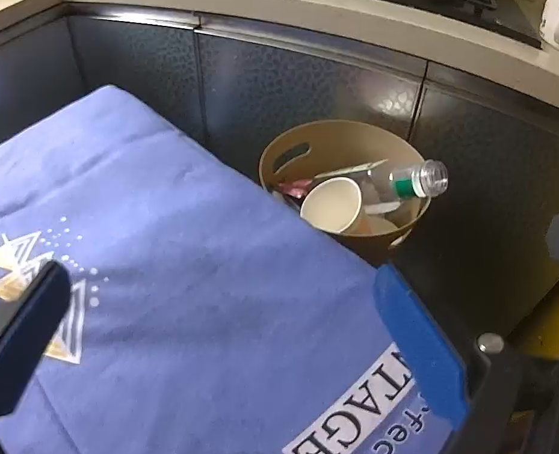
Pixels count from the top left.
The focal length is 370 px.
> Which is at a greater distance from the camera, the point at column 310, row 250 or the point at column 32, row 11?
The point at column 32, row 11.
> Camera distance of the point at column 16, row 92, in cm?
62.6 centimeters.
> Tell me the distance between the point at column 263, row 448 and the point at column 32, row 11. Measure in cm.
86.0 centimeters.
